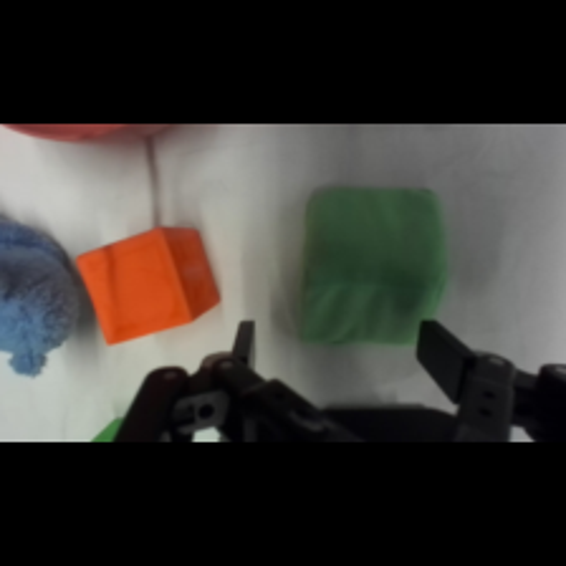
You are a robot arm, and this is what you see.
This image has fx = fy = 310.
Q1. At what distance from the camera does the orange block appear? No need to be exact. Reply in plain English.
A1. It's about 171 mm away.

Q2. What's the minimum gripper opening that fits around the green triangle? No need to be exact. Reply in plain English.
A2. My estimate is 70 mm.

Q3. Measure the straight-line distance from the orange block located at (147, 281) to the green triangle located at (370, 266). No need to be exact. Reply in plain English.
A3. Approximately 121 mm.

